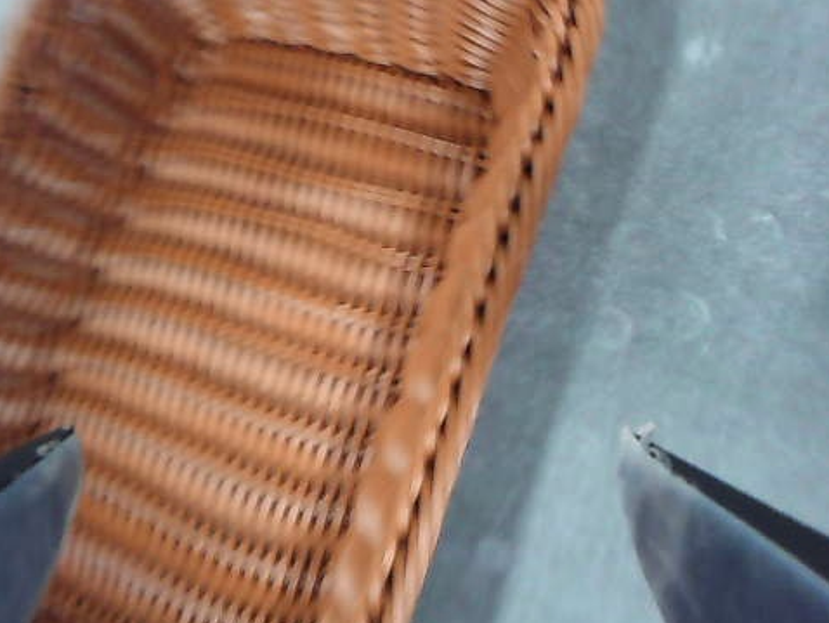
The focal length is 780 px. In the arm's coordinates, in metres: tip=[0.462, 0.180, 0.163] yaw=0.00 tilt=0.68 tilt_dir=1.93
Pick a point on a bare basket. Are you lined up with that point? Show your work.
Bare basket: pixel (269, 337)
Where the gripper would land if lowered straight down: (471, 474)
Offset right in the picture ≈ -0.069 m
Offset up in the picture ≈ 0.047 m
Picture right, in the arm's axes = (cos(yaw), sin(yaw)) = (cos(0.00), sin(0.00)) = (1.000, 0.000)
Picture up, in the arm's axes = (-sin(yaw), cos(yaw)) = (0.000, 1.000)
Move = offset right · picture right + offset up · picture up = -0.069 · (1.000, 0.000) + 0.047 · (0.000, 1.000) = (-0.069, 0.047) m
New position = tip + move = (0.462, 0.180) + (-0.069, 0.047) = (0.393, 0.227) m
Length of the move = √((-0.069)² + 0.047²) = 0.083 m
Lined up (within 0.02 m)? 0.083 ≥ 0.02, so no
